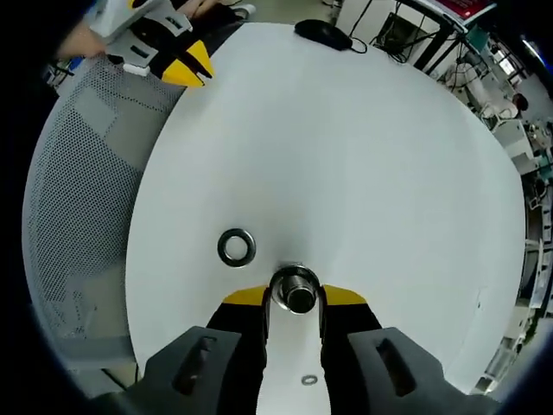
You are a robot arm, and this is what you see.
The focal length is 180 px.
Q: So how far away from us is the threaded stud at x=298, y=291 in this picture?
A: approximately 9.8 centimetres
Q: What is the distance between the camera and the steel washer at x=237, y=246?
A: approximately 16.1 centimetres
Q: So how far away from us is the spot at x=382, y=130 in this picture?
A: approximately 19.5 centimetres
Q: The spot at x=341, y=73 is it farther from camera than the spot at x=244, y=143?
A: yes
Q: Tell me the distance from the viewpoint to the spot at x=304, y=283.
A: approximately 11.2 centimetres
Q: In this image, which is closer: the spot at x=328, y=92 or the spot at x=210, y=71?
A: the spot at x=210, y=71
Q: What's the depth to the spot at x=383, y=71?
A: approximately 22.3 centimetres
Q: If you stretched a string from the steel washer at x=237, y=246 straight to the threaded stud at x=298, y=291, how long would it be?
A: approximately 8.3 centimetres
